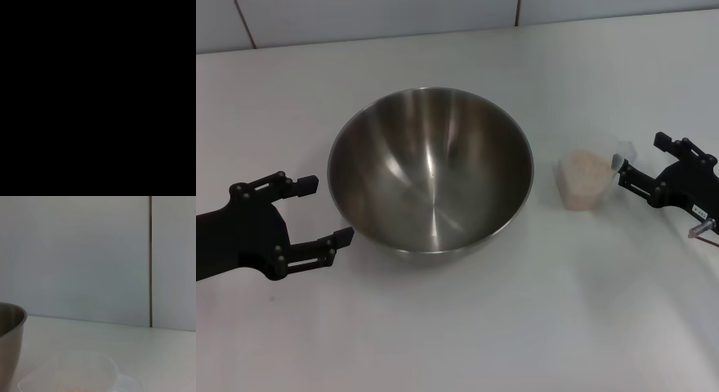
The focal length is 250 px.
Of the spot at pixel (62, 225) and the cup located at (75, 372), which lies nearer to the camera?

cup located at (75, 372)

Which is closest to the camera between the spot at pixel (194, 362) and the spot at pixel (18, 232)?

spot at pixel (194, 362)

If I'm looking through this camera, how far away is the spot at pixel (132, 311) (cm)? A rough figure will do. Leave out the unit.

49

